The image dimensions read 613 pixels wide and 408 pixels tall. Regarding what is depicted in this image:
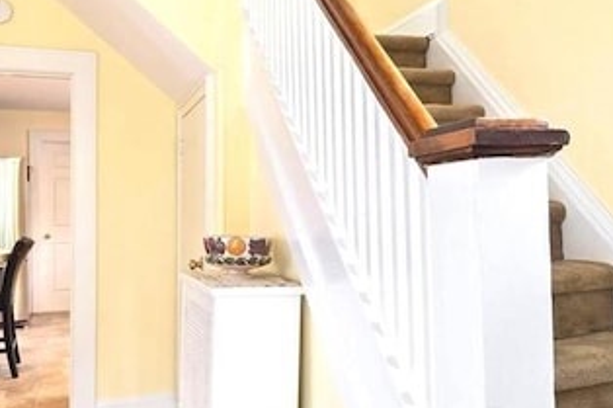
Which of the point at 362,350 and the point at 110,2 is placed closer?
the point at 362,350

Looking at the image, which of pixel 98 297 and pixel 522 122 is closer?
pixel 522 122

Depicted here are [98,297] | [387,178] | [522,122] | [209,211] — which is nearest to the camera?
[522,122]

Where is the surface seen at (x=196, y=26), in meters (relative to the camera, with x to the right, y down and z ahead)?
(-0.53, -0.84, 2.60)

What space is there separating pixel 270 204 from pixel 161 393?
174cm

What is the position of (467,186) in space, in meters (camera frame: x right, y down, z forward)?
(0.26, -0.03, 0.93)

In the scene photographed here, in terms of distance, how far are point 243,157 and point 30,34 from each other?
1.63 meters

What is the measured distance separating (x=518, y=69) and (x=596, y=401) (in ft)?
4.57

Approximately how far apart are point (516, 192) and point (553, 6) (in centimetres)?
159

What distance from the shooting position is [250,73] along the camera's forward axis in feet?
8.09

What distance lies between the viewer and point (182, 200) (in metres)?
3.29

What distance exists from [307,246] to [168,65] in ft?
5.35

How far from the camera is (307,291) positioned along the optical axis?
1800mm

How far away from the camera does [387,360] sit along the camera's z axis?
1289 mm

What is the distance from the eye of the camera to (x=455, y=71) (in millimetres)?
2679

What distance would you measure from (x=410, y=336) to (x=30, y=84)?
5.15 metres

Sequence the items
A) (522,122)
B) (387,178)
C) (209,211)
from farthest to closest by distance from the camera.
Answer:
(209,211) > (387,178) > (522,122)

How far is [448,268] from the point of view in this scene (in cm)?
97

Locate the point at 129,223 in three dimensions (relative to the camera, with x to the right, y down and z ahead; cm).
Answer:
(-108, 12, 331)

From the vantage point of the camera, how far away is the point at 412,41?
2.84 m

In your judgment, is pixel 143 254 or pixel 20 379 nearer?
pixel 143 254

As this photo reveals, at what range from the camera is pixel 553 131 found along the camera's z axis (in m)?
0.92

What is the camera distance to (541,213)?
957mm
